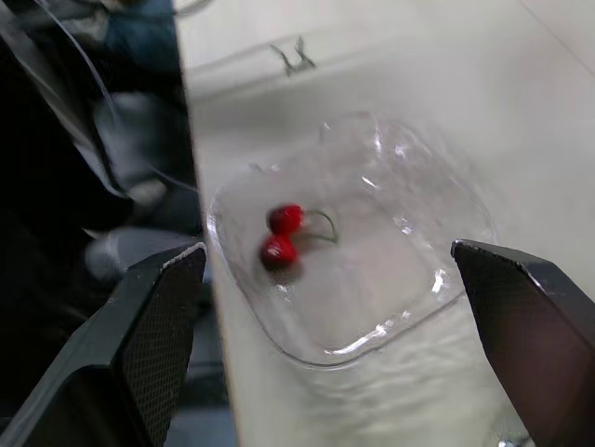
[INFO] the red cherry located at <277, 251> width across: 2.9 cm
